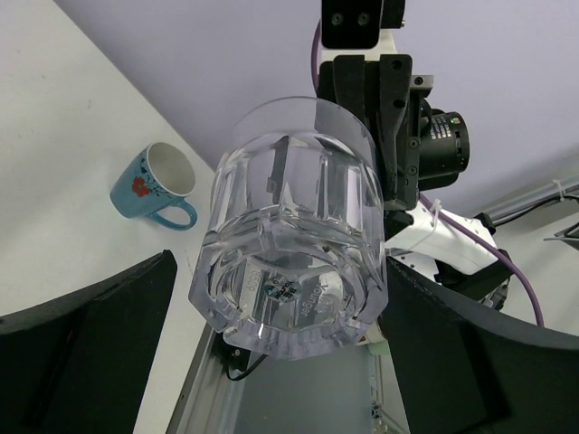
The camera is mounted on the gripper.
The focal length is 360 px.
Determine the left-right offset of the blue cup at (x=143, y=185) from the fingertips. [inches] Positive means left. +7.1
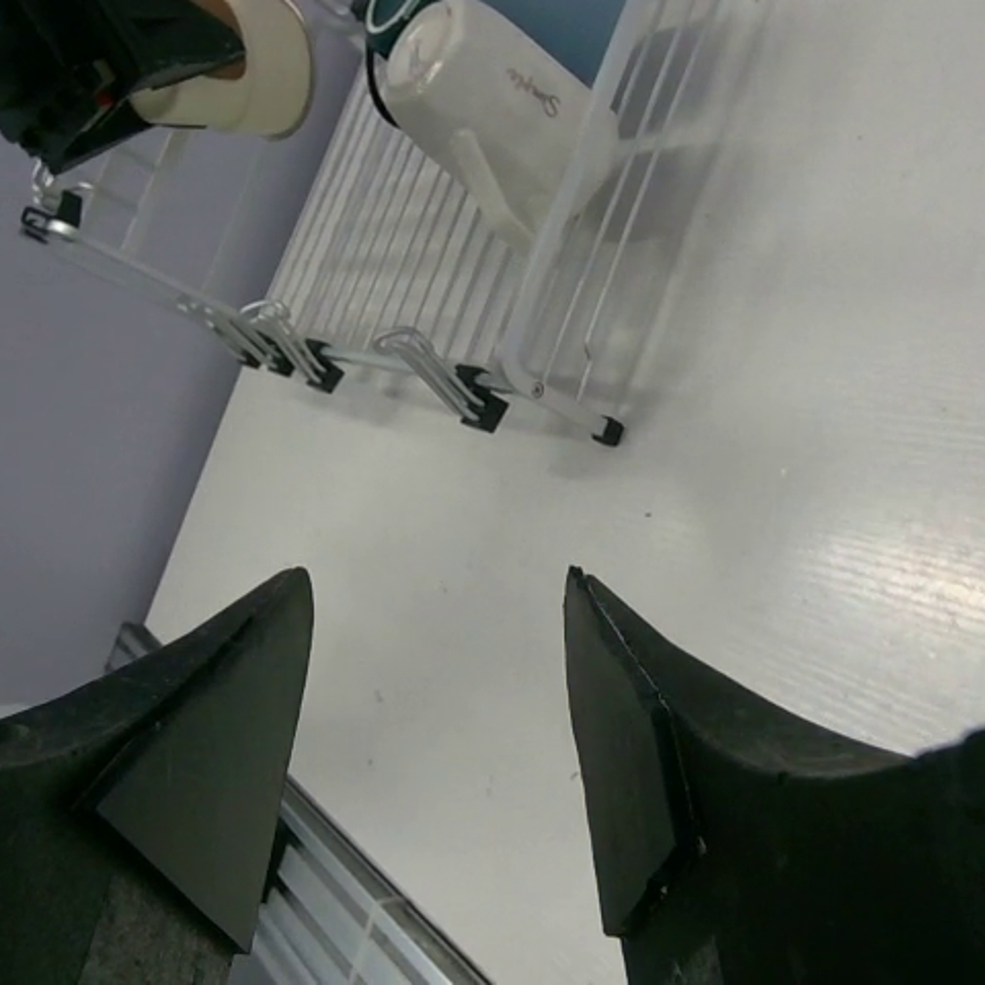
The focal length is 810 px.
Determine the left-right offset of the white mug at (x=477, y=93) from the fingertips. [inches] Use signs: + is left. -0.4
